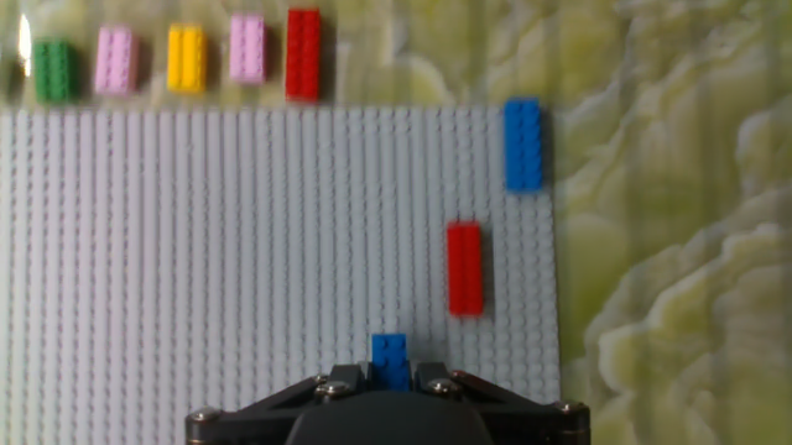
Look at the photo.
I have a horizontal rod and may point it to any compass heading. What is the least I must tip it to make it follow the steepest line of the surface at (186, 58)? Approximately 5°
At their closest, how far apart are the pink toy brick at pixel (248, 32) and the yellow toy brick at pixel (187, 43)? Approximately 0.5 inches
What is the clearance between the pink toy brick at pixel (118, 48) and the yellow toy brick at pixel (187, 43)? Approximately 0.7 inches
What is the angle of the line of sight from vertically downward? Approximately 4°
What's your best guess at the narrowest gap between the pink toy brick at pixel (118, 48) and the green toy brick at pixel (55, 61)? Approximately 0.4 inches
